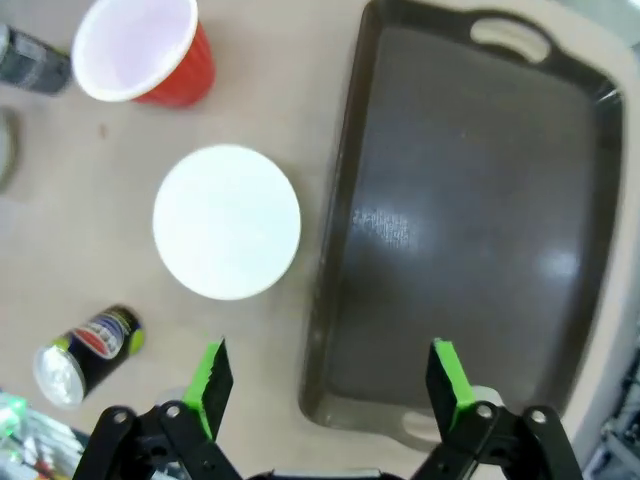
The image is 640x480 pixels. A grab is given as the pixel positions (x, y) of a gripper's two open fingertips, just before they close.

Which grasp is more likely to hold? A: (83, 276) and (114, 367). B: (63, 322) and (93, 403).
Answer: B

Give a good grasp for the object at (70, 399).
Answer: [[54, 326], [102, 402]]

